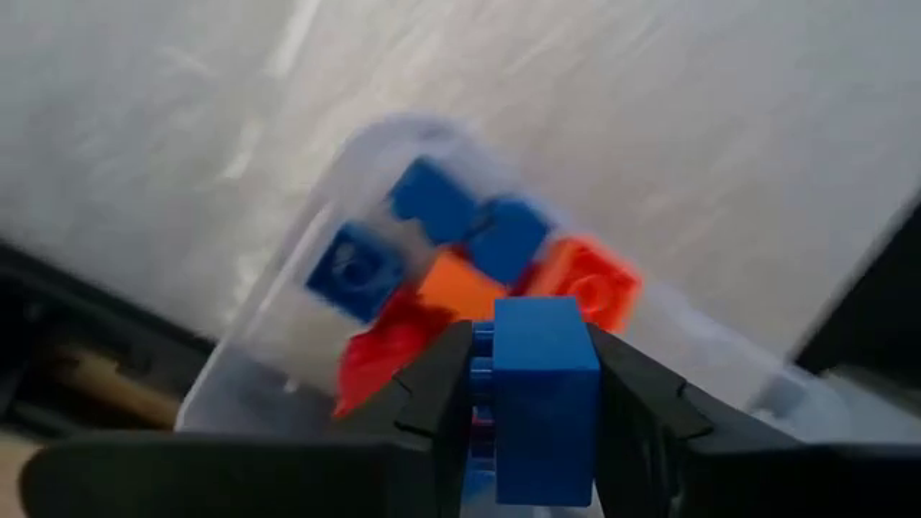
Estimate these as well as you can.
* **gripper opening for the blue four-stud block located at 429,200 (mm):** 21
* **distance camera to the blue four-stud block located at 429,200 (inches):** 7
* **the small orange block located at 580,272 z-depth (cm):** 18
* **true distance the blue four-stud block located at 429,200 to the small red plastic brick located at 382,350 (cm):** 6
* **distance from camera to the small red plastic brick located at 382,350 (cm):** 19
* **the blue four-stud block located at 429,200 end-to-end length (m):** 0.03
